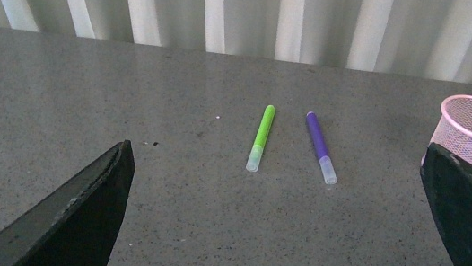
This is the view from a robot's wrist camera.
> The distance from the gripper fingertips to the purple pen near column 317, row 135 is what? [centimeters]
Roughly 42.1 cm.
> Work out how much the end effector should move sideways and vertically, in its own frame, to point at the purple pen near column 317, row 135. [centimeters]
Right: 9.8 cm, down: 25.0 cm.
